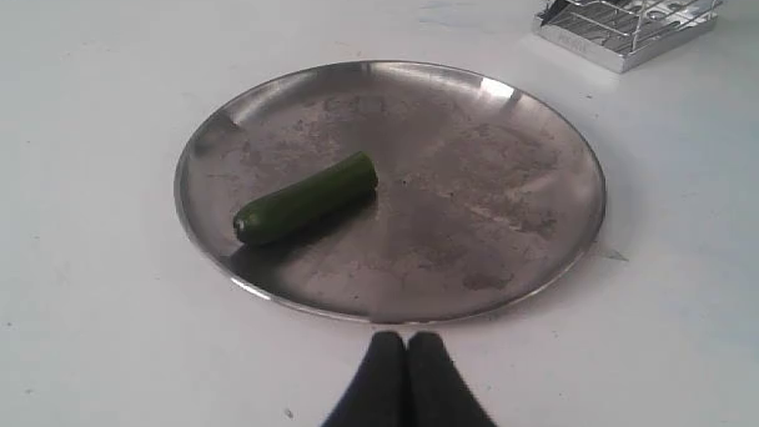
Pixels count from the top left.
Check whether the end effector's approach axis comes within 4 centimetres of the vegetable @ (307,196). (yes/no)
=> No
Along the gripper's pointing direction, how far is the fingertip plane from the plate @ (499,191) (centimetres)?
=> 26.3
The plate @ (499,191): left or right of the hand?
=> right
How far must the jaws travel forward to reach the level of the vegetable @ (307,196) (centimetres)?
=> 22.4
